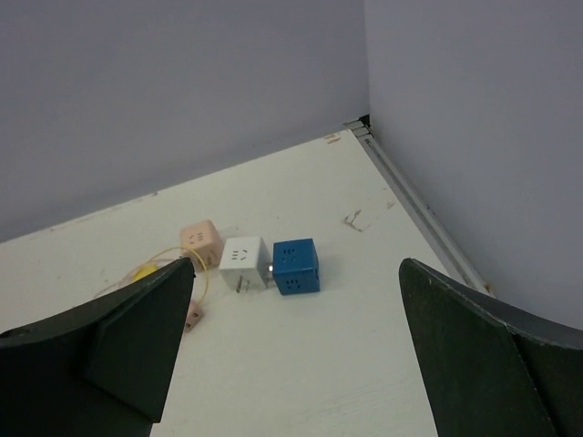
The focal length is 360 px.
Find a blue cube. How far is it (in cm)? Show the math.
Position in the image: (295, 266)
Edges: (292, 241), (297, 293)
Size in pixels = √((297 - 292)² + (293 - 241)²) = 52 px
Real size ≈ 7.8 cm
Distance = focal length × real size / size in pixels = 360 × 7.8 / 52 = 54.0 cm
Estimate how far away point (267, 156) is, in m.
0.777
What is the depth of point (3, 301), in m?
0.644
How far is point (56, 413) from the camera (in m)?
0.070
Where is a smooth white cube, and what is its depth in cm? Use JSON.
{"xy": [242, 260], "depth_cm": 52.2}
